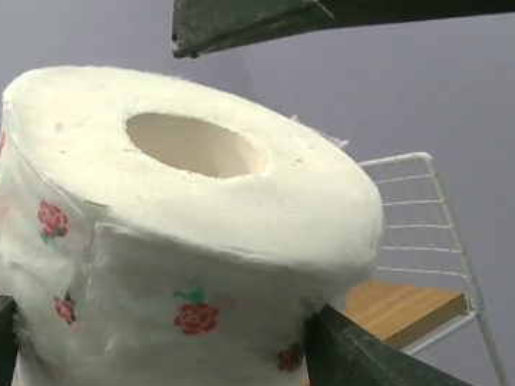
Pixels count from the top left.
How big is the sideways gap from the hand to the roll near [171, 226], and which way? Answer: 0.3 cm right
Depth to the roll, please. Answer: Approx. 11.2 cm
